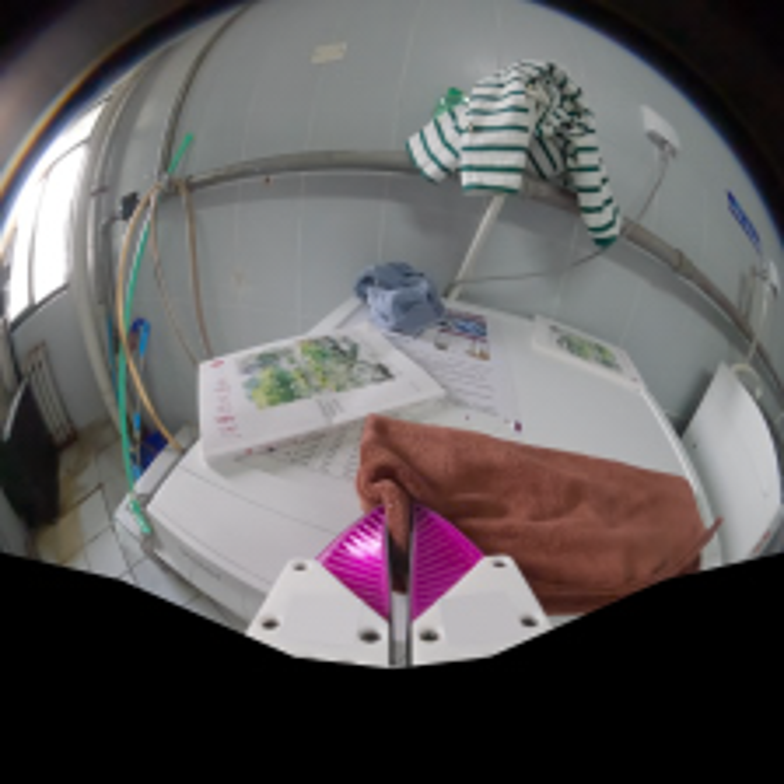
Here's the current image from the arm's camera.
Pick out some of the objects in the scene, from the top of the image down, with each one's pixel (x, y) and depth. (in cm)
1. metal pipe: [379, 162], 44.2 cm
2. metal pipe: [495, 208], 41.9 cm
3. blue cloth: [397, 295], 45.2 cm
4. white book: [575, 348], 48.9 cm
5. printed paper sheet: [463, 355], 41.5 cm
6. white book: [253, 400], 26.3 cm

